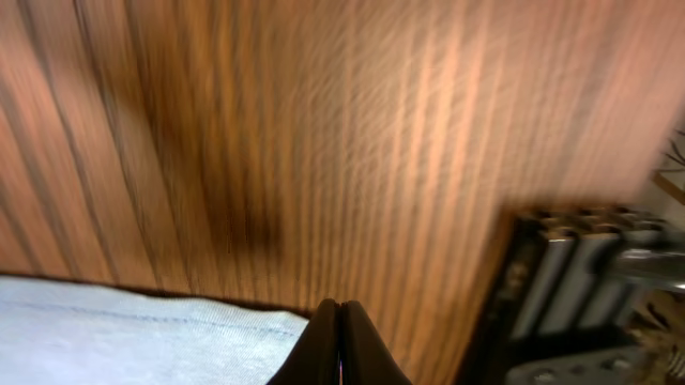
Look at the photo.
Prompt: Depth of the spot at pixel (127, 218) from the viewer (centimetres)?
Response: ~10.0cm

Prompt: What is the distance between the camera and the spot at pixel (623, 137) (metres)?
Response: ~0.130m

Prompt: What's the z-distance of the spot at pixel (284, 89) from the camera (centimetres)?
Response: ~9.3cm

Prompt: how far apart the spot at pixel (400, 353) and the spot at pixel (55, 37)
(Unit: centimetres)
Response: ~16.3cm

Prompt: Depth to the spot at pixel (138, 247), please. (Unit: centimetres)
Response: ~10.5cm

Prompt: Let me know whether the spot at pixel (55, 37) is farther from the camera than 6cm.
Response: yes

